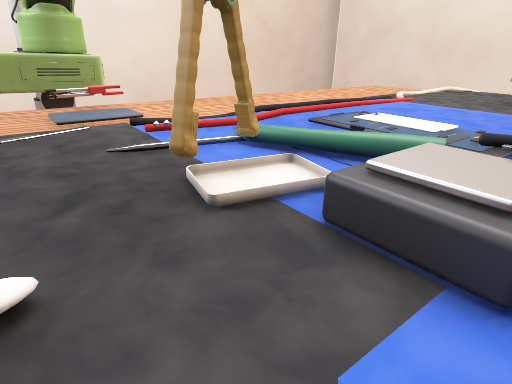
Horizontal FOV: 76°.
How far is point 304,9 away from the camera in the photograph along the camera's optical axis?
278.1 cm

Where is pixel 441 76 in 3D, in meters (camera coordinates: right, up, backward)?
(1.268, 0.789, -2.253)

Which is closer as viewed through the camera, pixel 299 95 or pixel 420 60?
pixel 299 95

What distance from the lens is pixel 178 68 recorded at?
0.286 meters

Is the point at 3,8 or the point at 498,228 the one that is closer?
the point at 498,228

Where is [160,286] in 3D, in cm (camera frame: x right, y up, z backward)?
(-5.7, -5.7, -19.7)

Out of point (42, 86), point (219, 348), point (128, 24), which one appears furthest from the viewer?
point (128, 24)

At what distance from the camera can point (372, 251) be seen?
23.6cm

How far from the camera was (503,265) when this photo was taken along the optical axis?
17.3cm

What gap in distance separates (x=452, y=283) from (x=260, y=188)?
0.169 metres

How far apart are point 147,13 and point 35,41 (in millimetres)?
1284

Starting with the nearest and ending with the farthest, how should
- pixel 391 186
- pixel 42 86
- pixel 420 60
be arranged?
pixel 391 186
pixel 42 86
pixel 420 60

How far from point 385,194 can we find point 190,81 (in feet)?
0.604

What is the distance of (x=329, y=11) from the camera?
295.6cm

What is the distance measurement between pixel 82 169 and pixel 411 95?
3.717 ft

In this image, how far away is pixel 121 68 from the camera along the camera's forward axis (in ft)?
6.783

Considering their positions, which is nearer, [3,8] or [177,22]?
[3,8]

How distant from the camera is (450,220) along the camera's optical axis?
19.1cm

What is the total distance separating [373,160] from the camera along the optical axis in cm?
25.3

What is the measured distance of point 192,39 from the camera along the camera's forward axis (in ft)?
0.910

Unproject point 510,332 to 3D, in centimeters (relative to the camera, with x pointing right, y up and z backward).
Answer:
(13.0, -7.2, -16.9)

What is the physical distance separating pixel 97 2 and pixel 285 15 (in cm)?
144.3

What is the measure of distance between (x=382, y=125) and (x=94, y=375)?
22.98 inches
